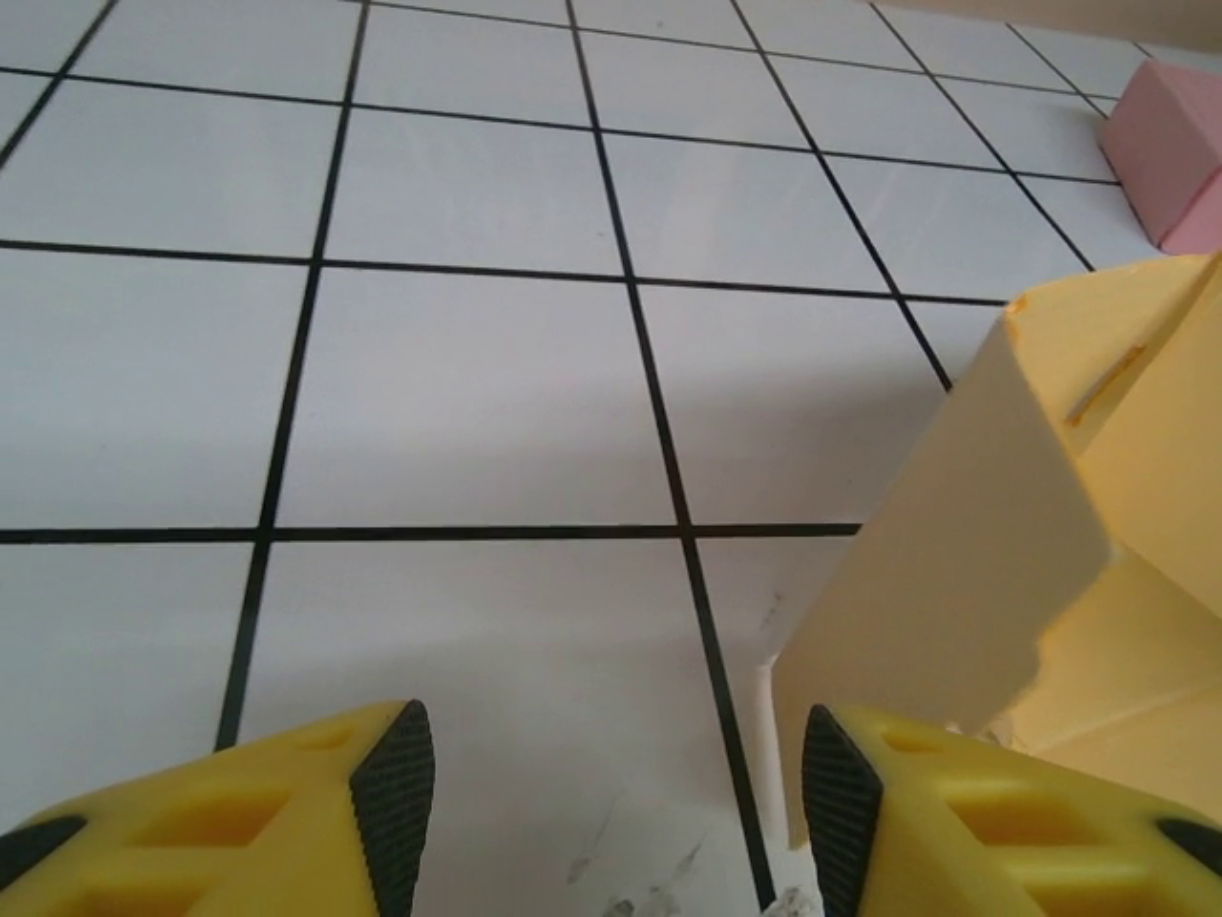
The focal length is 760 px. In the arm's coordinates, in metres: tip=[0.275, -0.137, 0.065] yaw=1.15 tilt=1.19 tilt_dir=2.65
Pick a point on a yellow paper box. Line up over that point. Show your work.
Yellow paper box: pixel (1028, 591)
Where the gripper would land: (556, 860)
Offset right in the image ~ 0.044 m
Offset up in the image ~ 0.011 m
Image right, in the arm's axes = (cos(yaw), sin(yaw)) = (cos(1.15), sin(1.15)) = (0.408, 0.913)
Image up, in the arm's axes = (-sin(yaw), cos(yaw)) = (-0.913, 0.408)
Move = offset right * image right + offset up * image up = 0.044 * (0.408, 0.913) + 0.011 * (-0.913, 0.408) = (0.008, 0.045) m
New position = tip + move = (0.275, -0.137) + (0.008, 0.045) = (0.283, -0.092) m
Distance to move = sqrt(0.008**2 + 0.045**2) = 0.046 m
Lined up already (within 0.02 m)? 0.046 >= 0.02, so no
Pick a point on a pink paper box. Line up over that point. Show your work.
Pink paper box: pixel (1159, 138)
Where the gripper would land: (556, 860)
Offset right in the image ~ 0.257 m
Offset up in the image ~ 0.302 m
Image right, in the arm's axes = (cos(yaw), sin(yaw)) = (cos(1.15), sin(1.15)) = (0.408, 0.913)
Image up, in the arm's axes = (-sin(yaw), cos(yaw)) = (-0.913, 0.408)
Move = offset right * image right + offset up * image up = 0.257 * (0.408, 0.913) + 0.302 * (-0.913, 0.408) = (-0.171, 0.358) m
New position = tip + move = (0.275, -0.137) + (-0.171, 0.358) = (0.104, 0.221) m
Distance to move = sqrt((-0.171)**2 + 0.358**2) = 0.397 m
Lined up already (within 0.02 m)? 0.397 >= 0.02, so no
